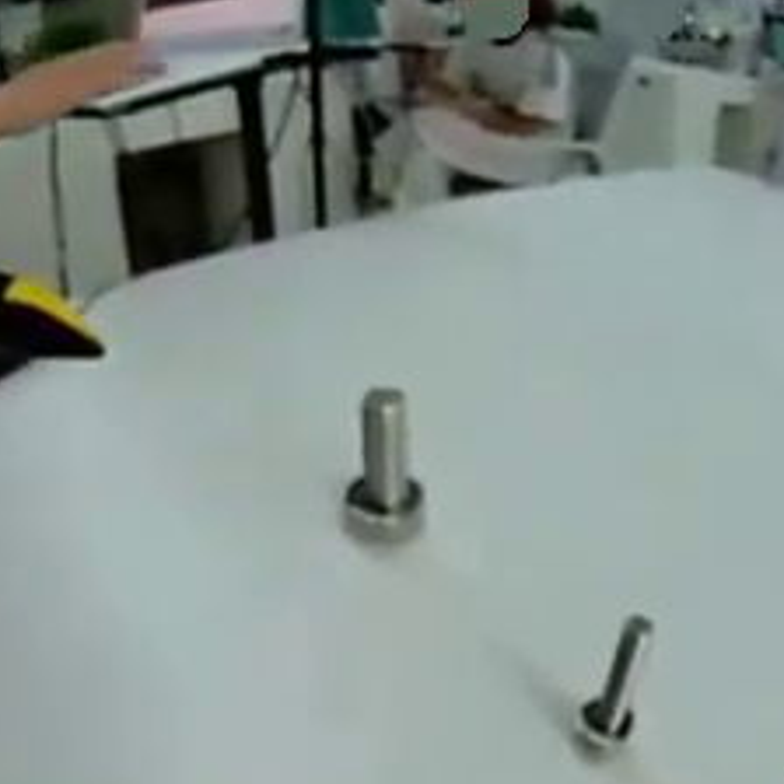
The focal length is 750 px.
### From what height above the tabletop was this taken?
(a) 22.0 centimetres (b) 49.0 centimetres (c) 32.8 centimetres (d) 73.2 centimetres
a

